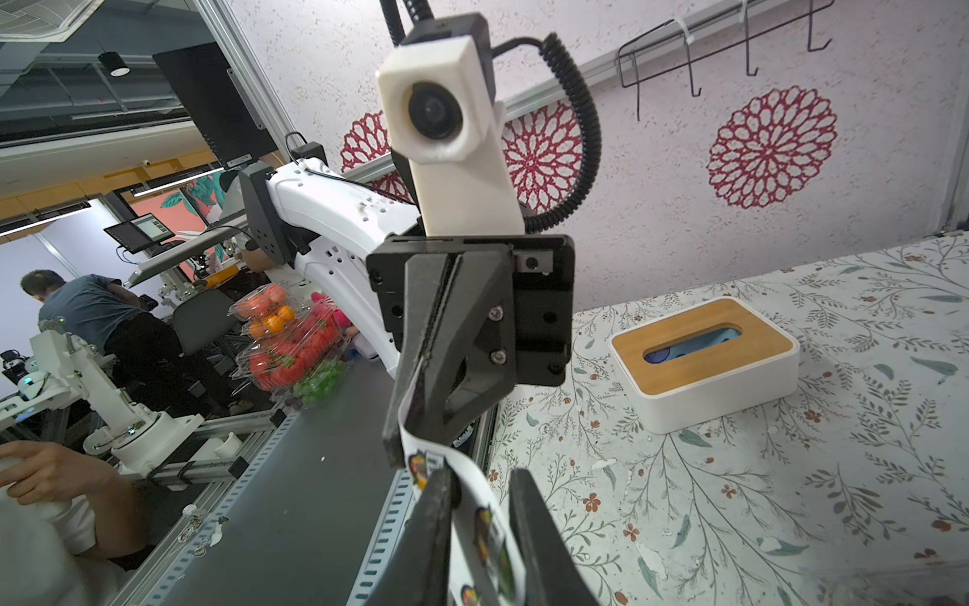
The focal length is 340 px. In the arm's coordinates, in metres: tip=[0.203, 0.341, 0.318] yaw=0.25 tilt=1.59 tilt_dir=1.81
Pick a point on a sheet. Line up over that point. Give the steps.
Sheet: pixel (490, 530)
Where the gripper would land: (482, 490)
Offset right in the picture ~ 0.004 m
Offset up in the picture ~ -0.016 m
Picture right, in the arm's axes = (cos(yaw), sin(yaw)) = (cos(0.25), sin(0.25)) = (0.969, 0.247)
Picture up, in the arm's axes = (-sin(yaw), cos(yaw)) = (-0.247, 0.969)
Move = offset right * picture right + offset up * picture up = 0.004 * (0.969, 0.247) + (-0.016) * (-0.247, 0.969) = (0.008, -0.015) m
Goal = tip + move = (0.203, 0.341) + (0.008, -0.015) = (0.211, 0.326) m
Length of the move = sqrt(0.008**2 + (-0.015)**2) = 0.017 m
Lined up already (within 0.02 m)? 0.017 < 0.02, so yes
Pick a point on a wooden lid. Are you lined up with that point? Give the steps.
Wooden lid: pixel (703, 356)
Where the gripper would land: (482, 490)
Offset right in the picture ~ 0.198 m
Offset up in the picture ~ 0.275 m
Picture right, in the arm's axes = (cos(yaw), sin(yaw)) = (cos(0.25), sin(0.25)) = (0.969, 0.247)
Picture up, in the arm's axes = (-sin(yaw), cos(yaw)) = (-0.247, 0.969)
Move = offset right * picture right + offset up * picture up = 0.198 * (0.969, 0.247) + 0.275 * (-0.247, 0.969) = (0.124, 0.315) m
Goal = tip + move = (0.203, 0.341) + (0.124, 0.315) = (0.327, 0.656) m
Length of the move = sqrt(0.124**2 + 0.315**2) = 0.339 m
Lined up (within 0.02 m)? 0.339 >= 0.02, so no
